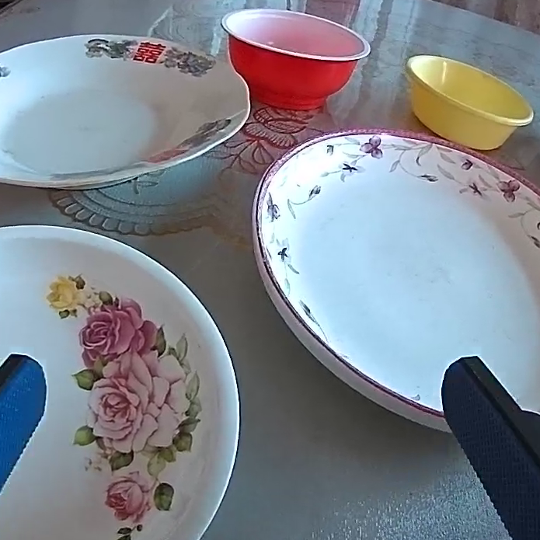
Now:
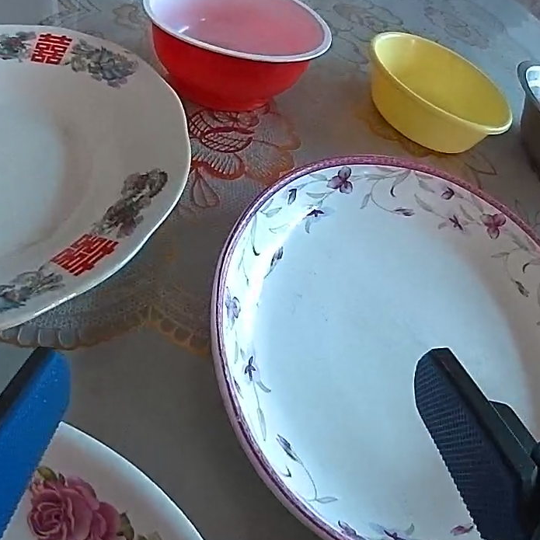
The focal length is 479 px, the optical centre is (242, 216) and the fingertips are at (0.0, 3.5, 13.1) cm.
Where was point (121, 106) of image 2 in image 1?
[201, 89]
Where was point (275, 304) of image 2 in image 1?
[310, 222]
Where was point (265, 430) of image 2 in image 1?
[290, 293]
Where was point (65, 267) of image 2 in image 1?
[149, 161]
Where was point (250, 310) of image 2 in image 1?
[287, 218]
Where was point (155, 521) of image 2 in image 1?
[185, 324]
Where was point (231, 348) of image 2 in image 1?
[268, 236]
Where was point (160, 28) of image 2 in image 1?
[232, 36]
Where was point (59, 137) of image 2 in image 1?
[152, 110]
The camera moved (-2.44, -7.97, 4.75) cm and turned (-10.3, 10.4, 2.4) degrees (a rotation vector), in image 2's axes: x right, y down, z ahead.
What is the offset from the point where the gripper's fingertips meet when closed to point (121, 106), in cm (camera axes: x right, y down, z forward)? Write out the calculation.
In image 1: (201, 89)
Lens distortion: small
With the camera's turn undone = (201, 89) rotated by (10.3, -10.4, -2.4) degrees = (97, -12)
Parallax in y = -12 − 106 = -118 px
Pixels from centre = -12 − 216 = -228 px
Depth = (focal length × move down − pixels from centre × move ahead) ÷ parallax = (479 × (-7.97) − (-228) × 4.75) ÷ (-118) = (-3817.63 − (-1083)) ÷ (-118) = -2734.63 ÷ (-118) = 23.2 cm
Right of the camera ≈ -6.1 cm
Down from the camera ≈ -5.6 cm
From the fingertips = (right, down, depth) − fingertips = (-6.1, -5.6, 23.2) − (0.0, 3.5, 13.1) = (-6.1, -9.1, 10.1) cm
Between the fingers? no
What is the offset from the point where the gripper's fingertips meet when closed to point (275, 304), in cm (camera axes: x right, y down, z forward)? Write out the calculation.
In image 1: (310, 222)
Lens distortion: small
With the camera's turn undone = (310, 222) rotated by (10.3, -10.4, -2.4) degrees = (221, 134)
Parallax in y = 134 − 304 = -170 px
Pixels from centre = 134 − 216 = -82 px
Depth = (focal length × move down − pixels from centre × move ahead) ÷ parallax = (479 × (-7.97) − (-82) × 4.75) ÷ (-170) = (-3817.63 − (-389.5)) ÷ (-170) = -3428.13 ÷ (-170) = 20.2 cm
Right of the camera = (x − centre x) × depth ÷ focal length = (275 − 242) × 20.2 ÷ 479 = 1.4 cm
Down from the camera = (y − centre y) × depth ÷ focal length = (304 − 216) × 20.2 ÷ 479 = 3.7 cm
From the fingertips = (right, down, depth) − fingertips = (1.4, 3.7, 20.2) − (0.0, 3.5, 13.1) = (1.4, 0.2, 7.1) cm
Between the fingers? no
